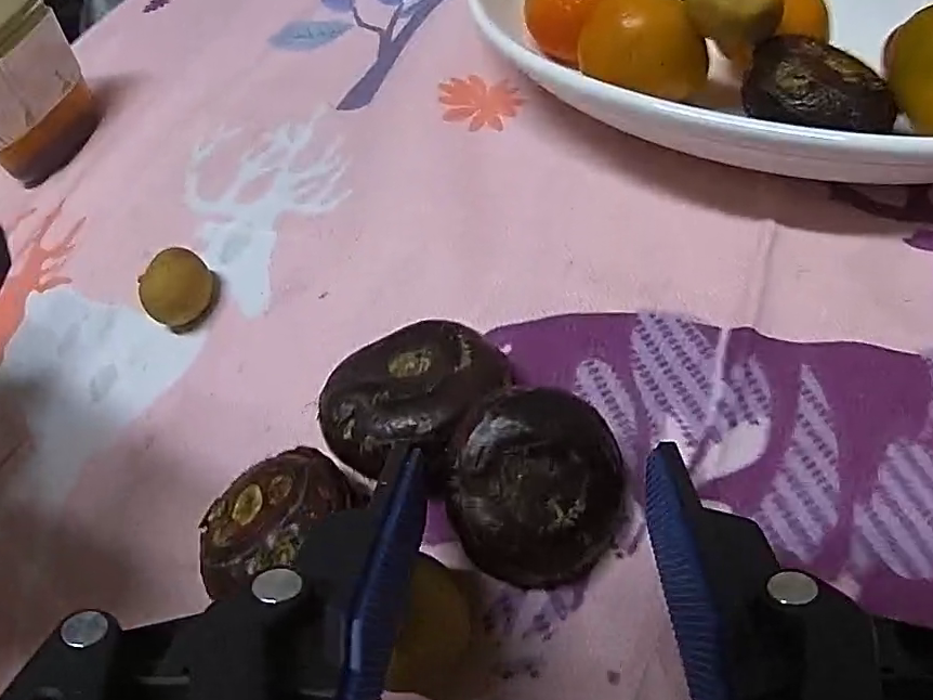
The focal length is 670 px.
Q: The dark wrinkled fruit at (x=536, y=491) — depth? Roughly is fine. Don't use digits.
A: four inches
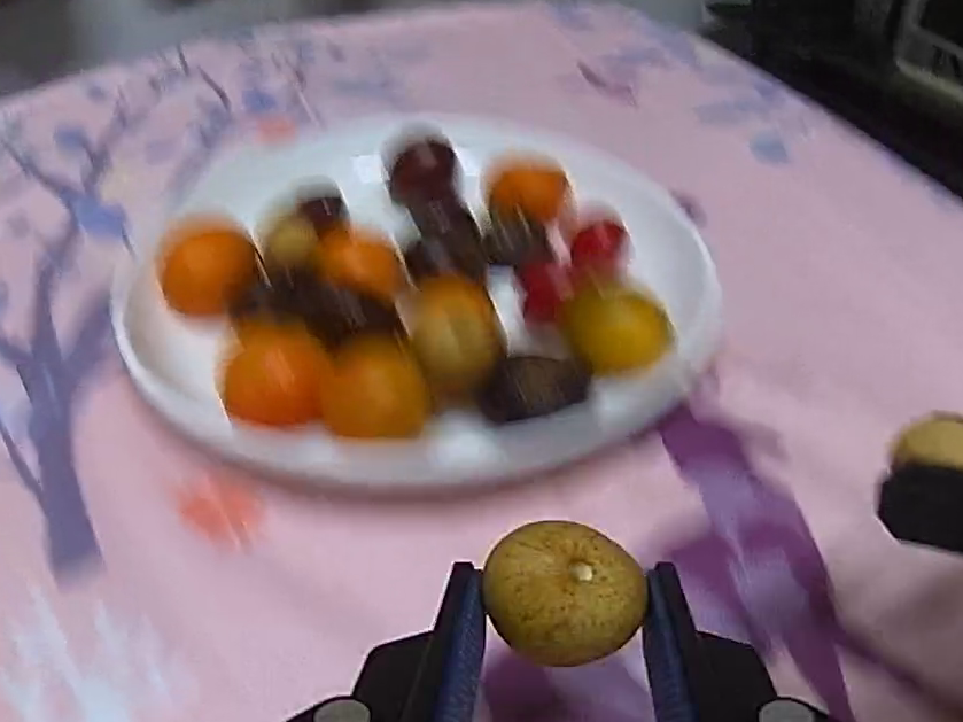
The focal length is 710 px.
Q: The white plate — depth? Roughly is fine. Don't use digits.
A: ten inches
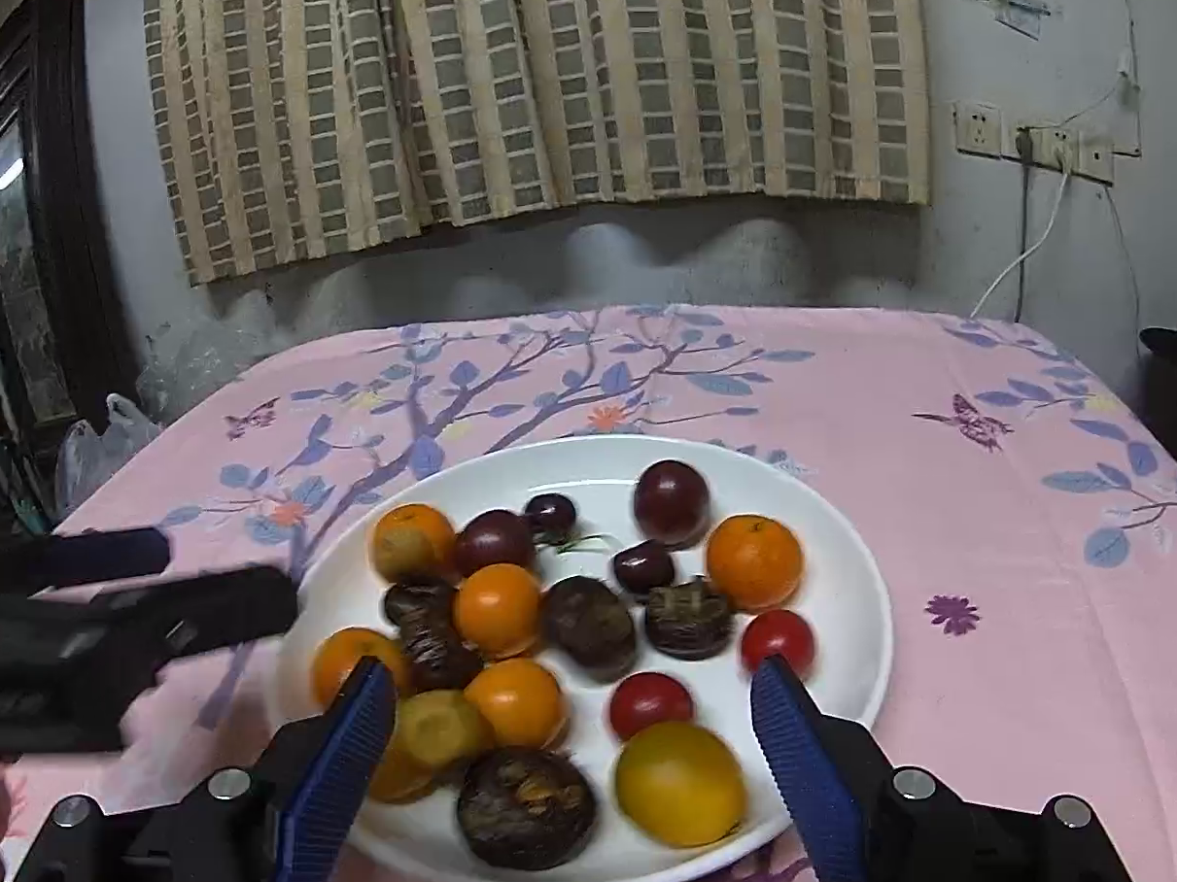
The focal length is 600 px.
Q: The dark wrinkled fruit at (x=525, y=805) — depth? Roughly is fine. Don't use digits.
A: six inches
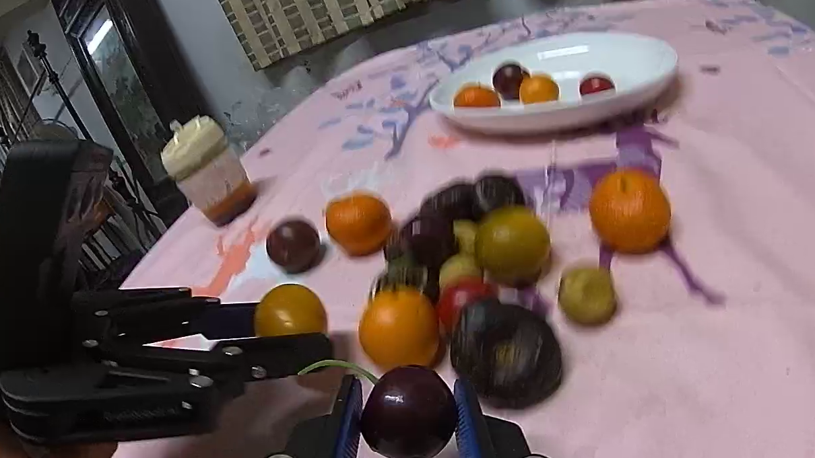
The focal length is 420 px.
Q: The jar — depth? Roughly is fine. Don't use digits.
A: sixteen inches
